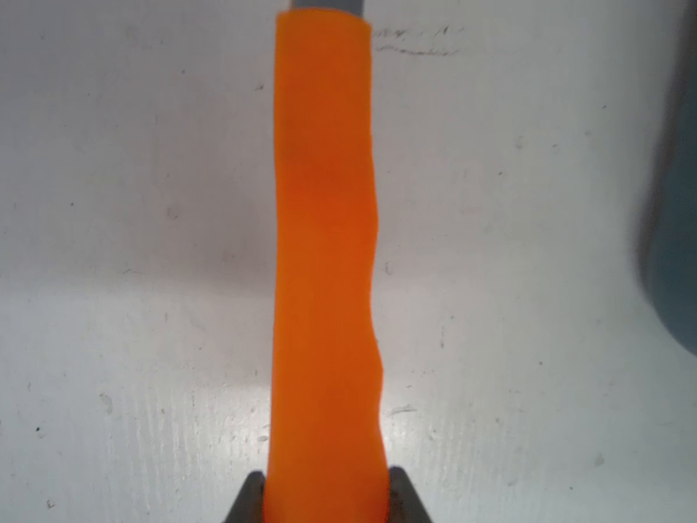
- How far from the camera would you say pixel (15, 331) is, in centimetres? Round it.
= 13
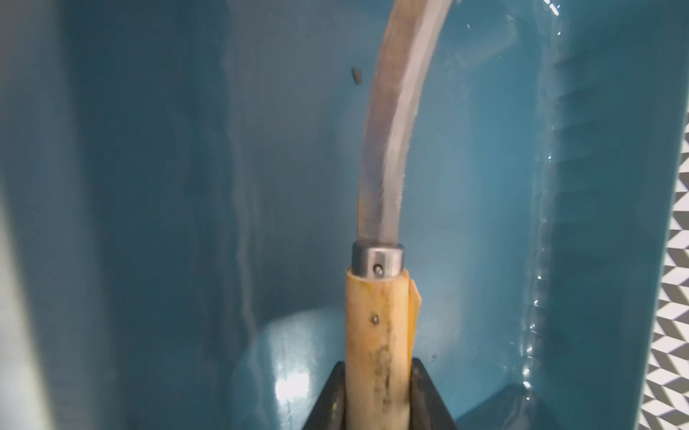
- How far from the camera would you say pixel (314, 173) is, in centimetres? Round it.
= 12
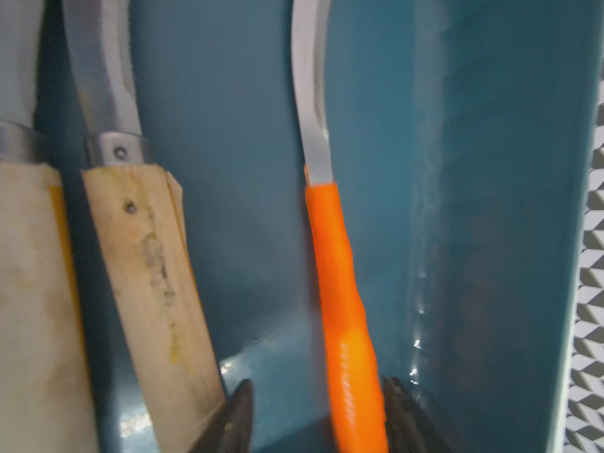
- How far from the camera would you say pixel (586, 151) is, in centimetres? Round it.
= 12
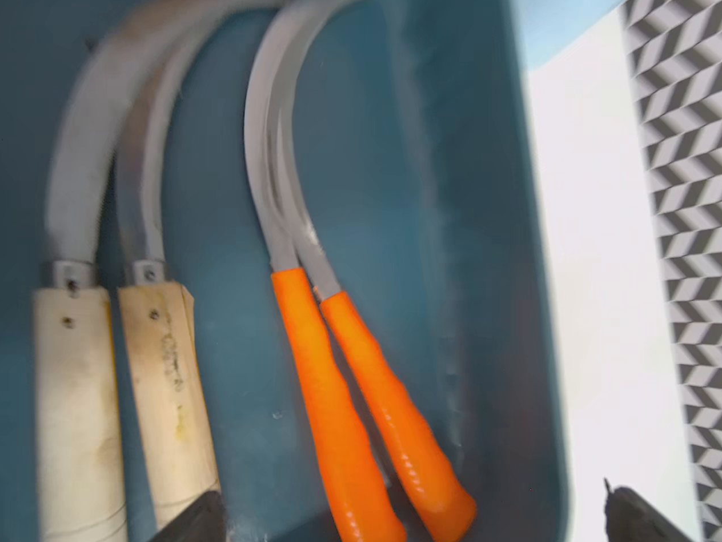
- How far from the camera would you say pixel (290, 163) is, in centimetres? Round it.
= 19
